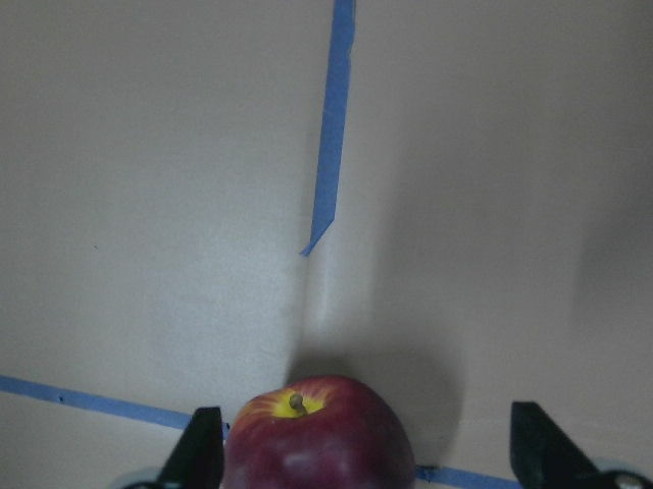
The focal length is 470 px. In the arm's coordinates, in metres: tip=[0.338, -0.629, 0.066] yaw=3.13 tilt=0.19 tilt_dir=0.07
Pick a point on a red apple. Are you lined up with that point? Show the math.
Red apple: pixel (322, 432)
Going straight down, the gripper lands at: (379, 351)
Gap right in the picture ≈ -0.017 m
Gap up in the picture ≈ -0.015 m
Picture right, in the arm's axes = (cos(yaw), sin(yaw)) = (cos(3.13), sin(3.13)) = (-1.000, 0.012)
Picture up, in the arm's axes = (-sin(yaw), cos(yaw)) = (-0.012, -1.000)
Move = gap right × picture right + gap up × picture up = -0.017 × (-1.000, 0.012) + (-0.015) × (-0.012, -1.000) = (0.017, 0.015) m
New position = tip + move = (0.338, -0.629) + (0.017, 0.015) = (0.355, -0.614) m
Distance to move = √(0.017² + 0.015²) = 0.023 m
Lined up (within 0.02 m)? 0.023 ≥ 0.02, so no
